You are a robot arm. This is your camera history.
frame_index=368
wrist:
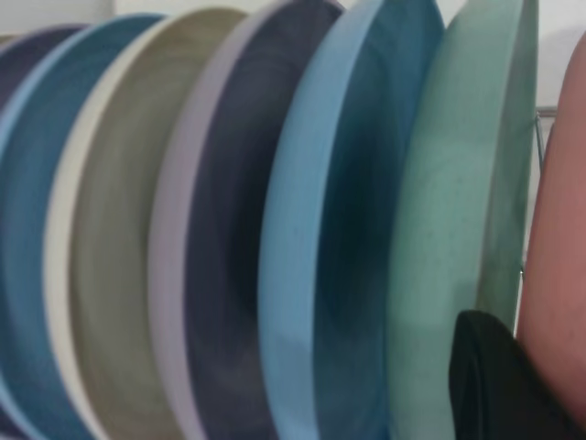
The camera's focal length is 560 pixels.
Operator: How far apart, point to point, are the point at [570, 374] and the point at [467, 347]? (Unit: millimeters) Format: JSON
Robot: {"result_mm": 20}
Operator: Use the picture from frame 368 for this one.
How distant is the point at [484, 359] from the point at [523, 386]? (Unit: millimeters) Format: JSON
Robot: {"result_mm": 9}
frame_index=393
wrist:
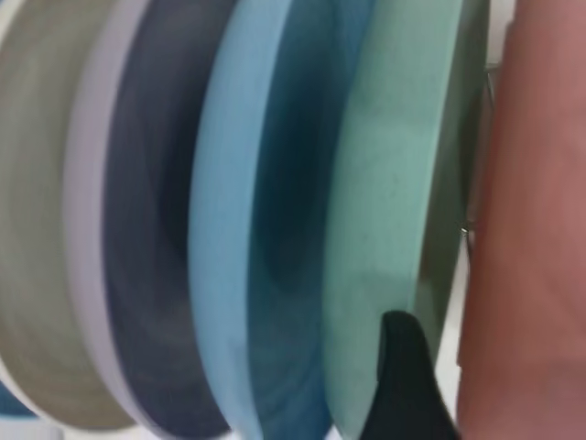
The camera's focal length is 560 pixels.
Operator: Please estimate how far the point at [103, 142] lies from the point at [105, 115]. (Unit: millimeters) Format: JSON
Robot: {"result_mm": 9}
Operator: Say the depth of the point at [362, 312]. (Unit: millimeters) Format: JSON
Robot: {"result_mm": 131}
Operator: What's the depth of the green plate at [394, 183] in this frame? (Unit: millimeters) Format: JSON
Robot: {"result_mm": 124}
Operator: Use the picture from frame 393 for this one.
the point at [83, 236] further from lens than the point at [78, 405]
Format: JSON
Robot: {"result": false}
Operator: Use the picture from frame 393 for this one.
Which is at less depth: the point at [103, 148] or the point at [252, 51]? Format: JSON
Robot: {"result": "point at [252, 51]"}
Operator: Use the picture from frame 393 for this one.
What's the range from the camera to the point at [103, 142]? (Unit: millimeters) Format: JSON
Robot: {"result_mm": 170}
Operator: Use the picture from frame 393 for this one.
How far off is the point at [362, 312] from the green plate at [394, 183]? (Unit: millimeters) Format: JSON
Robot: {"result_mm": 31}
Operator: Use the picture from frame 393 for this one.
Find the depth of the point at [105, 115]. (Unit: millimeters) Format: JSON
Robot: {"result_mm": 171}
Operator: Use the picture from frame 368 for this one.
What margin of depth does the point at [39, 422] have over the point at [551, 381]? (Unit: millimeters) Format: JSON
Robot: {"result_mm": 134}
